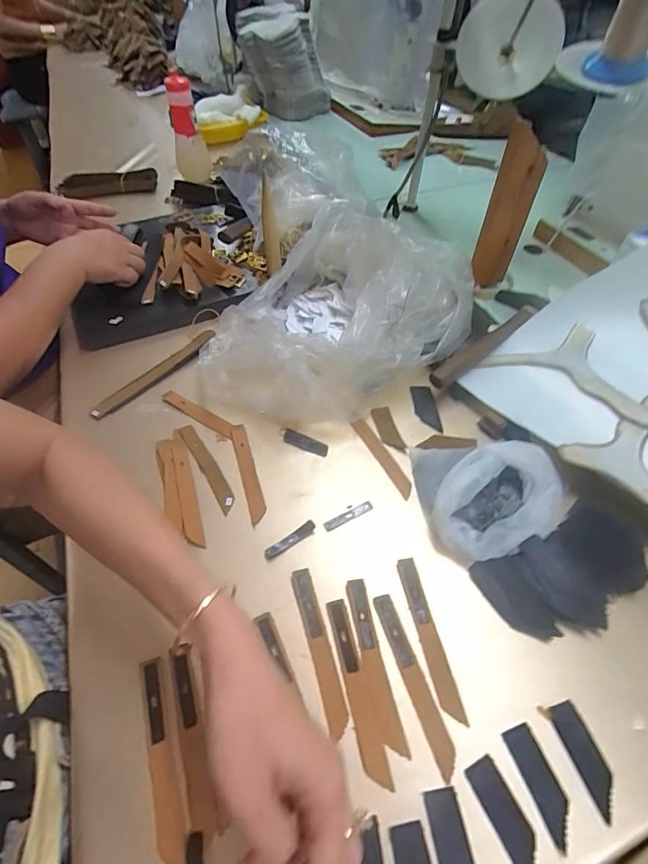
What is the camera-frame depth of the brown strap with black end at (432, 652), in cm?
35.6
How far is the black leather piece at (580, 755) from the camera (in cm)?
30.4
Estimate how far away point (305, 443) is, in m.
0.479
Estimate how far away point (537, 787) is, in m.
0.292
